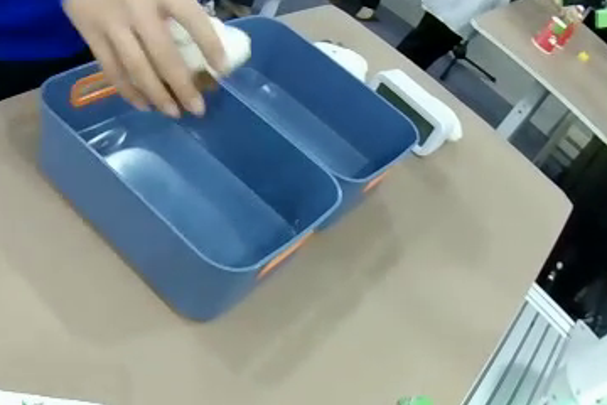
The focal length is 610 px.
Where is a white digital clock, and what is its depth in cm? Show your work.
Pixel: (432, 118)
Edges: (393, 69), (442, 144)
Size in the image = sqrt((442 - 393)^2 + (144 - 69)^2) = 90 px
Physical size ≈ 13.5 cm
Depth = focal length * physical size / size in the image = 610 * 13.5 / 90 = 91.5 cm
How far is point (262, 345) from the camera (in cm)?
57.7
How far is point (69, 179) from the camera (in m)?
0.576
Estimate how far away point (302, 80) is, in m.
0.814
